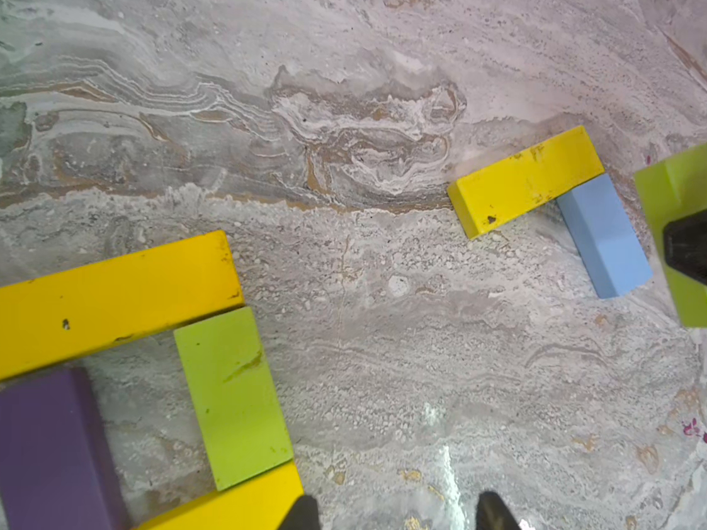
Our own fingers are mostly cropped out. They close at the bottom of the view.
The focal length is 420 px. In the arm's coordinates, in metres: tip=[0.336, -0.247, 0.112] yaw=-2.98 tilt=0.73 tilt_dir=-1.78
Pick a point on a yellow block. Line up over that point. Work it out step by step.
Yellow block: pixel (48, 320)
Spot straight below the gripper: (331, 440)
Error right in the image ≈ -0.105 m
Error up in the image ≈ 0.046 m
Image right, in the arm's axes = (cos(yaw), sin(yaw)) = (cos(-2.98), sin(-2.98)) = (-0.987, -0.161)
Image up, in the arm's axes = (-sin(yaw), cos(yaw)) = (0.161, -0.987)
Move = error right · image right + error up · image up = -0.105 · (-0.987, -0.161) + 0.046 · (0.161, -0.987) = (0.111, -0.028) m
Target = tip + move = (0.336, -0.247) + (0.111, -0.028) = (0.447, -0.275) m
Distance to move = √(0.111² + (-0.028)²) = 0.114 m
Already lined up (within 0.02 m)? 0.114 ≥ 0.02, so no
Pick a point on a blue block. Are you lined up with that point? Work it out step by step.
Blue block: pixel (590, 204)
Spot straight below the gripper: (331, 440)
Error right in the image ≈ 0.136 m
Error up in the image ≈ 0.109 m
Image right, in the arm's axes = (cos(yaw), sin(yaw)) = (cos(-2.98), sin(-2.98)) = (-0.987, -0.161)
Image up, in the arm's axes = (-sin(yaw), cos(yaw)) = (0.161, -0.987)
Move = error right · image right + error up · image up = 0.136 · (-0.987, -0.161) + 0.109 · (0.161, -0.987) = (-0.117, -0.129) m
Target = tip + move = (0.336, -0.247) + (-0.117, -0.129) = (0.219, -0.376) m
Distance to move = √((-0.117)² + (-0.129)²) = 0.174 m
Lined up (within 0.02 m)? 0.174 ≥ 0.02, so no
